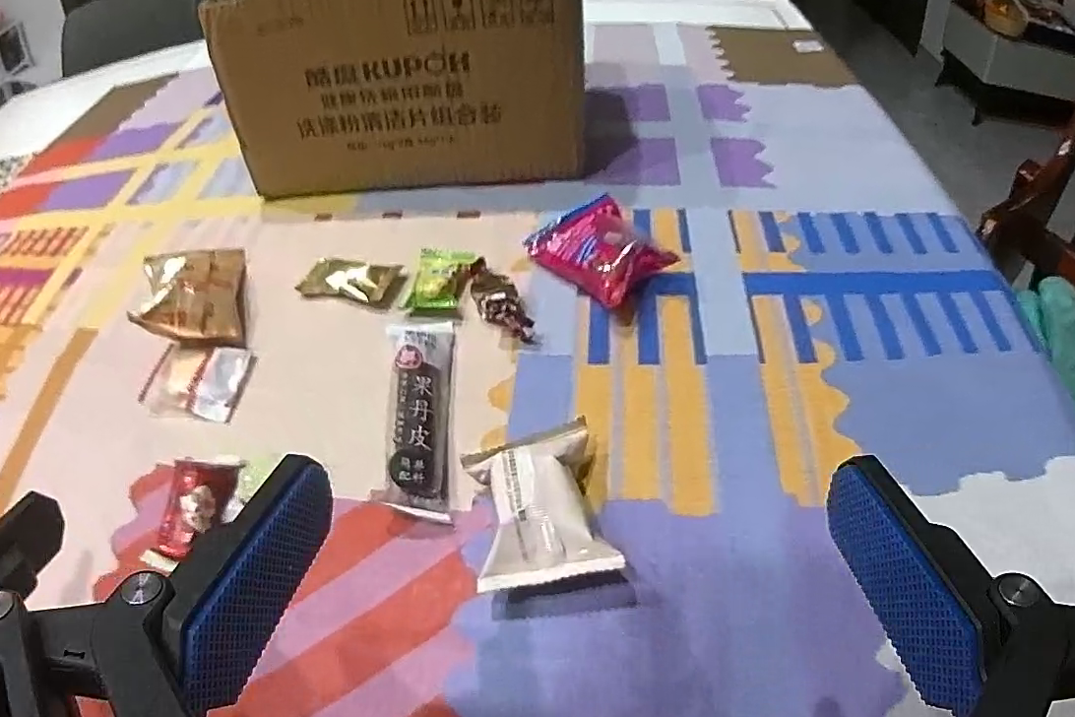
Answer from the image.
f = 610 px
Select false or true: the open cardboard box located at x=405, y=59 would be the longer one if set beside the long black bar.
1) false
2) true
2)
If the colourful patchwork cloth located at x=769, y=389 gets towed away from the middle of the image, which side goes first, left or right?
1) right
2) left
1)
